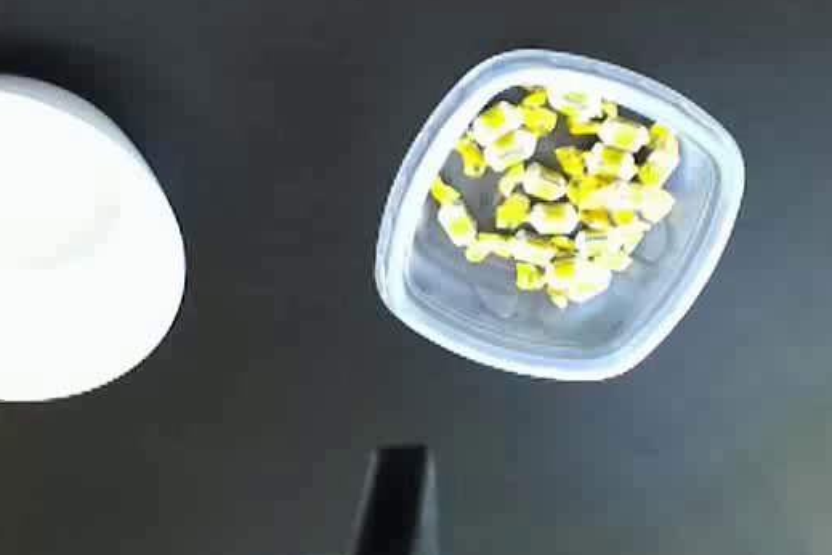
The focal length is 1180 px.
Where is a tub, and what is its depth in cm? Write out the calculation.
Pixel: (491, 315)
Opposite edges: (484, 365), (631, 70)
Apparent size = sqrt((631 - 484)^2 + (365 - 70)^2) = 330 px
Physical size: about 17.6 cm
Distance from the camera = focal length * physical size / apparent size = 1180 * 17.6 / 330 = 62.9 cm
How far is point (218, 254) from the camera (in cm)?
62.7
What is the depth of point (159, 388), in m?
0.664
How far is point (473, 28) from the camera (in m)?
0.573
